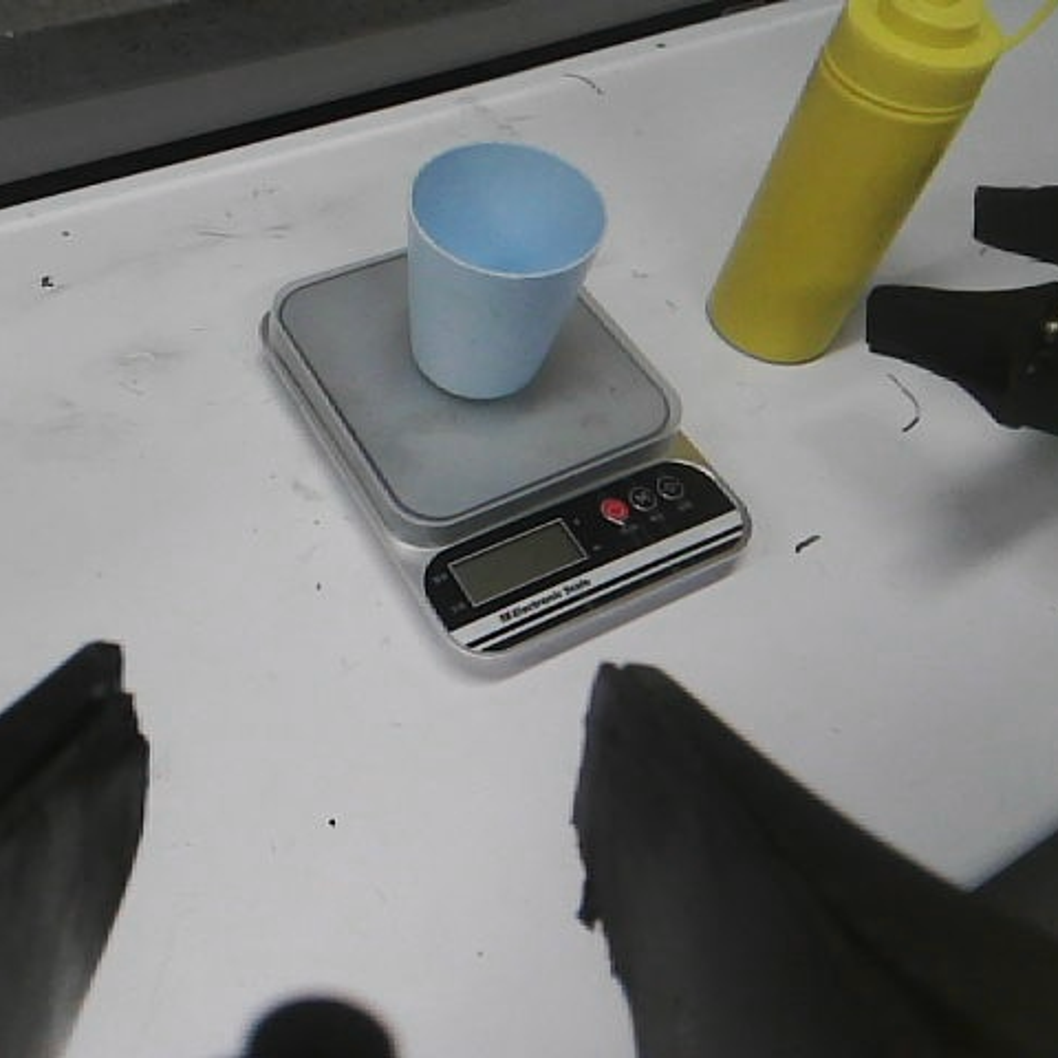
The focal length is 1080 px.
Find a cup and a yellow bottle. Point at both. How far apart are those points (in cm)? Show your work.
Cup: pixel (503, 214), depth ~ 44.3 cm
Yellow bottle: pixel (900, 71), depth ~ 41.1 cm
Offset across the image ~ 15.3 cm
Depth offset = 44.3 - 41.1 = 3.2 cm
Straight-line distance = sqrt(offset across the image**2 + depth offset**2) = sqrt(15.3**2 + 3.2**2) = 15.6 cm
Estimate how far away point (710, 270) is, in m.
0.578
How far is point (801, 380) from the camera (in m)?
0.533
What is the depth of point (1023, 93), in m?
0.703
